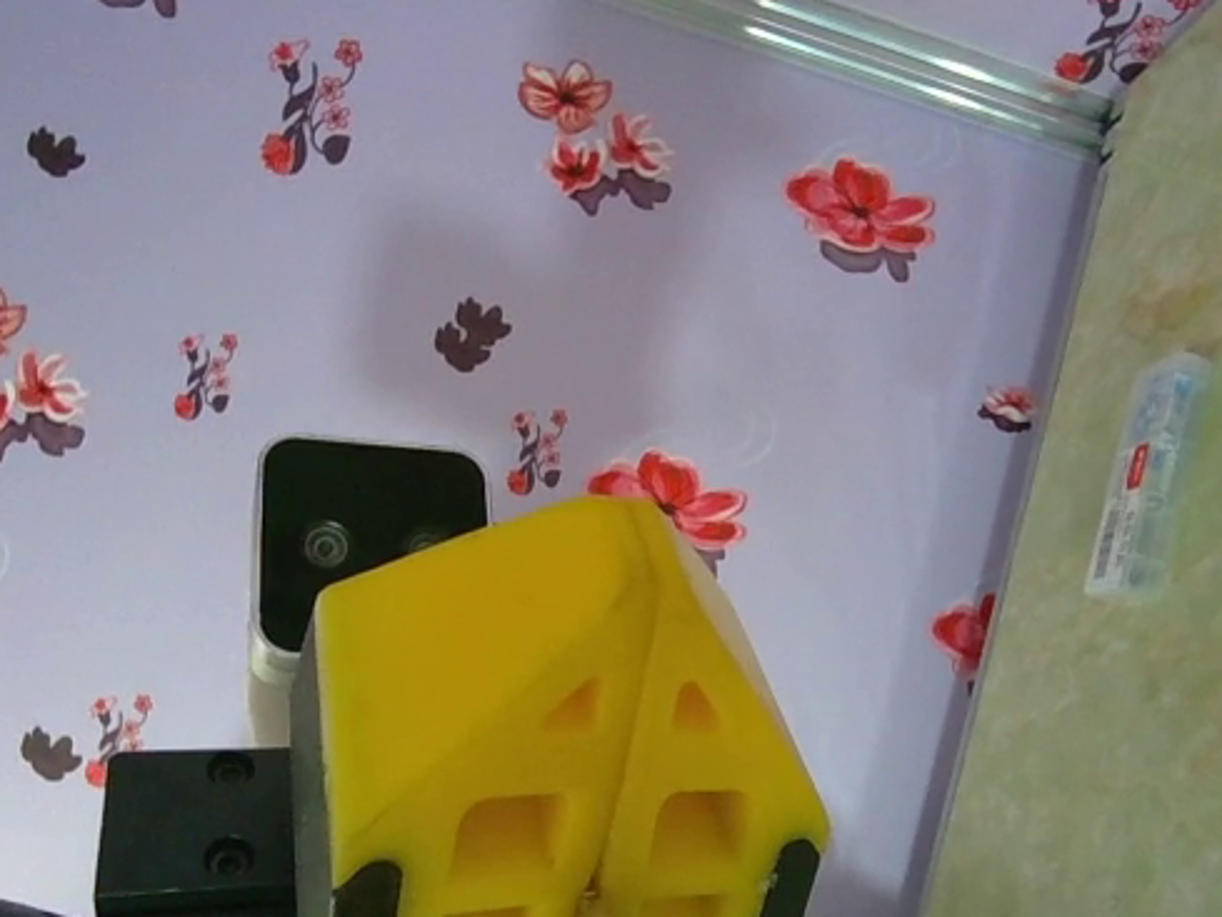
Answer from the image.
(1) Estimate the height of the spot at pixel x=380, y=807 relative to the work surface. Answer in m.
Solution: ~0.282 metres
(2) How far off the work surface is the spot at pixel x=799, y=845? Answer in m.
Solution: ~0.242 metres
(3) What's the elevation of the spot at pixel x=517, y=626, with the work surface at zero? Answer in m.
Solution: ~0.276 metres
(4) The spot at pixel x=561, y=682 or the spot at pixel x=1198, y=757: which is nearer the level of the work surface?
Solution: The spot at pixel x=1198, y=757
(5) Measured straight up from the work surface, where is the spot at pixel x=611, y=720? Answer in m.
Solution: ~0.265 metres
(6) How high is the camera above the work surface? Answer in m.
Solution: ~0.272 metres
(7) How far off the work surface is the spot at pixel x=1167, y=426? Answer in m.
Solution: ~0.015 metres
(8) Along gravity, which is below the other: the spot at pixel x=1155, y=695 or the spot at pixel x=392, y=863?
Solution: The spot at pixel x=1155, y=695
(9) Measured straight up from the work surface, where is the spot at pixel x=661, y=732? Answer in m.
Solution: ~0.261 metres
